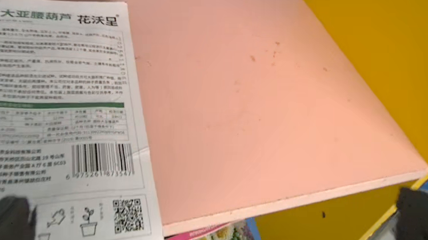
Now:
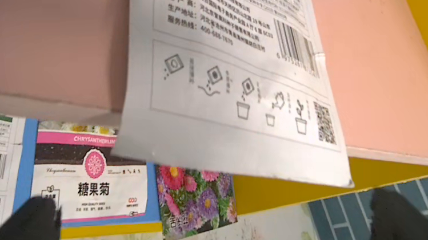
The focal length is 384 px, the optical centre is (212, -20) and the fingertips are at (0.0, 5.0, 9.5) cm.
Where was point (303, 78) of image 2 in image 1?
[101, 185]
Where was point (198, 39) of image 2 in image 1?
out of view
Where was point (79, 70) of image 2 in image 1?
out of view
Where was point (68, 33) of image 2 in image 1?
out of view
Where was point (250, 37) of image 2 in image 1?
[32, 175]
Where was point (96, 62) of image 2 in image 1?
out of view
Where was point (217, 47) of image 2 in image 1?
out of view
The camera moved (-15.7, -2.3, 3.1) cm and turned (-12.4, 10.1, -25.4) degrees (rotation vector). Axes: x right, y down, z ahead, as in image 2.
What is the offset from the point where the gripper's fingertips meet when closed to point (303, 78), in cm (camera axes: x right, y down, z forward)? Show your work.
Match in image 1: (101, 185)
Lens distortion: small
With the camera's turn undone = (101, 185) rotated by (12.4, -10.1, 25.4) degrees = (-26, 22)
Parallax in x = -26 - 303 = -329 px
Pixels from centre = -26 - 212 = -238 px
Depth = (focal length * move right - pixels from centre * move ahead) / parallax = (384 * (-15.7) - (-238) * 3.1) / (-329) = (-6028.8 - (-737.8)) / (-329) = -5291 / (-329) = 16.1 cm
Right of the camera ~ 3.8 cm
Down from the camera ~ 3.8 cm
Offset = (right, down, depth) - fingertips = (3.8, 3.8, 16.1) - (0.0, 5.0, 9.5) = (3.8, -1.2, 6.6) cm
Between the fingers? no
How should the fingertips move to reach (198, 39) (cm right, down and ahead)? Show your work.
Match in image 1: out of view, so can't triangulate
Estimated depth ~ 12.6 cm
Right of the camera = (x - centre x) * depth / focal length = (198 - 212) * 12.6 / 384 = -0.5 cm
Down from the camera = (y - centre y) * depth / focal length = (39 - (-20)) * 12.6 / 384 = 1.9 cm
Offset = (right, down, depth) - fingertips = (-0.5, 1.9, 12.6) - (0.0, 5.0, 9.5) = (-0.5, -3.1, 3.1) cm
Between the fingers? no
